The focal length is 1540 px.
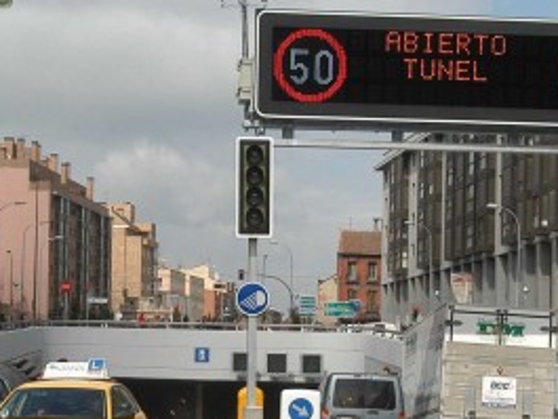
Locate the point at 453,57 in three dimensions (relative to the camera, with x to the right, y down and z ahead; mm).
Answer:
(2973, -2576, 26210)

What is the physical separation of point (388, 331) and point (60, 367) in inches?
1776

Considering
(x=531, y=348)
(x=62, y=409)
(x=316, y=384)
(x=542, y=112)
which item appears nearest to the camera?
(x=62, y=409)

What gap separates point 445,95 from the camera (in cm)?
2622

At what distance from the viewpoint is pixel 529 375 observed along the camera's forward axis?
31411mm

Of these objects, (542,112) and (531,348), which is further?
(531,348)

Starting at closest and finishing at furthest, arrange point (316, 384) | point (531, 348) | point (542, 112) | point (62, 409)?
point (62, 409)
point (542, 112)
point (531, 348)
point (316, 384)

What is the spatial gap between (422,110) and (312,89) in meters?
1.90

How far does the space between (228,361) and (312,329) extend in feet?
20.0

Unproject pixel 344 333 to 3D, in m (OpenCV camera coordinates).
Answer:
(3.08, 5.87, 72.46)

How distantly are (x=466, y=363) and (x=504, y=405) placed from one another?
1156 mm

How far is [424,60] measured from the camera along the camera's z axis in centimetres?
2613

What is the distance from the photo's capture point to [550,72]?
26.4m

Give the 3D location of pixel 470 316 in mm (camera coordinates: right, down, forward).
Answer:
(4047, 2266, 32344)

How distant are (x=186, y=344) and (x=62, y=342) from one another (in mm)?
5590

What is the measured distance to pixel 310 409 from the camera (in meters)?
17.2

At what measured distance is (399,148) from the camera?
25829 millimetres

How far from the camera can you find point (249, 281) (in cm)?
2527

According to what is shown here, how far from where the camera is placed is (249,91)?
26.2 meters

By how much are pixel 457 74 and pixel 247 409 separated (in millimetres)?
6688

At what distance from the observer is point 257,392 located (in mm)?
26835

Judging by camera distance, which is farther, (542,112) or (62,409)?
(542,112)
